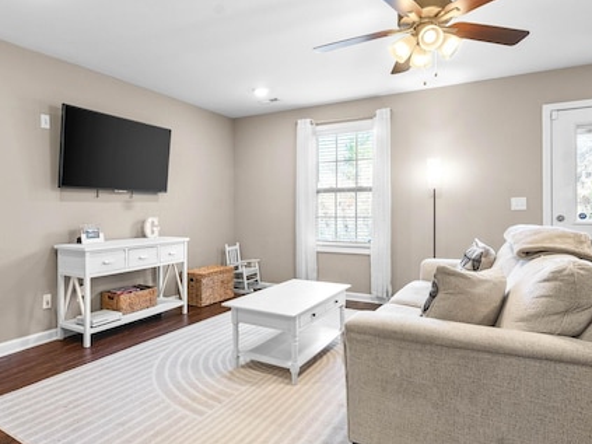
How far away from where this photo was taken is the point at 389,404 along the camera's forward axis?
1691 mm

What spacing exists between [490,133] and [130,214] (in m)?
3.93

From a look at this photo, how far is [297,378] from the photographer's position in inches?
104

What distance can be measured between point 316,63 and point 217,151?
2285mm

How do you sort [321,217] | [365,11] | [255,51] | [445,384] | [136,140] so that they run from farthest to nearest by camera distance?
[321,217] > [136,140] > [255,51] > [365,11] > [445,384]

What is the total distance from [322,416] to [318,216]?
10.7ft

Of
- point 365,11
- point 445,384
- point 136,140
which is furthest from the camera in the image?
point 136,140

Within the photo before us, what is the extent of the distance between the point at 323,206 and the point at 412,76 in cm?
192

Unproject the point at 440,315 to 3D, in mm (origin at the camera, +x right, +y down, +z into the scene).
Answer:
(614, 399, 1750)

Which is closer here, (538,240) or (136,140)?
(538,240)

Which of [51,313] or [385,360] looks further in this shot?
[51,313]

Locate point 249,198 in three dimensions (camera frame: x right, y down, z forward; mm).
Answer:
(-685, -355, 5623)

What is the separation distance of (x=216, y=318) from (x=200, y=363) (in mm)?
1135

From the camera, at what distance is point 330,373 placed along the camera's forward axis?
9.11ft

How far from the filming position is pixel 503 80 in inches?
164

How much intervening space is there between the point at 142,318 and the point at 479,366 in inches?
126

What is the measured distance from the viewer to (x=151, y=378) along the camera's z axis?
262 cm

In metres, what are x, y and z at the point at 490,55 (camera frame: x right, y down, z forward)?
(1.71, -1.48, 3.53)

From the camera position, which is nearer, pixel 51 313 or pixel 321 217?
pixel 51 313

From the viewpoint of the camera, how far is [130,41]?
3.01 m

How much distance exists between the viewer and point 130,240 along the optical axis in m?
3.93

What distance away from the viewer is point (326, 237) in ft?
17.1

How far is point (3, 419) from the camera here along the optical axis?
208 centimetres
